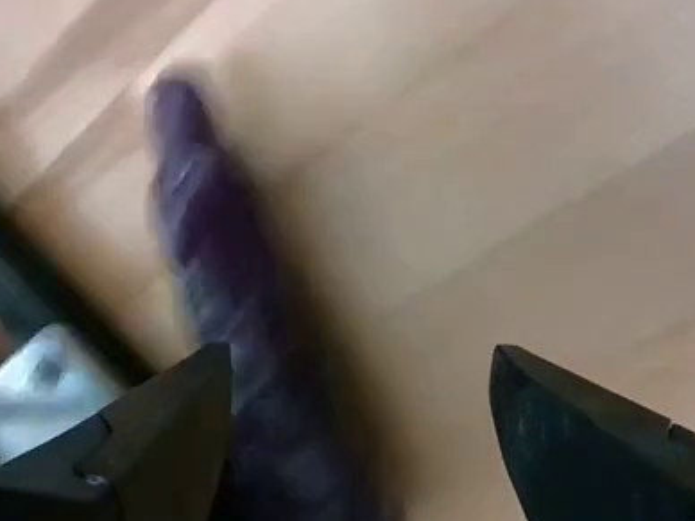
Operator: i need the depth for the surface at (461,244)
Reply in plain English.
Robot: It's 15.9 centimetres away.
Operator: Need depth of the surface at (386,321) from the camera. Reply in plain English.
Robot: Roughly 17.2 centimetres from the viewpoint.
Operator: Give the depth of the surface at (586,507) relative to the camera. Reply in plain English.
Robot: It's about 7.9 centimetres away.
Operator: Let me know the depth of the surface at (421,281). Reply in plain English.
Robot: Maybe 16.5 centimetres.
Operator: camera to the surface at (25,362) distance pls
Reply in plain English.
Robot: Estimated at 15.4 centimetres.
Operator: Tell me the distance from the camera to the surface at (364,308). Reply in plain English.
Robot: The camera is 17.1 centimetres from the surface at (364,308).
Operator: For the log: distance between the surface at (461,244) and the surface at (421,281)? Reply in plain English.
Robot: Close to 1.5 centimetres.
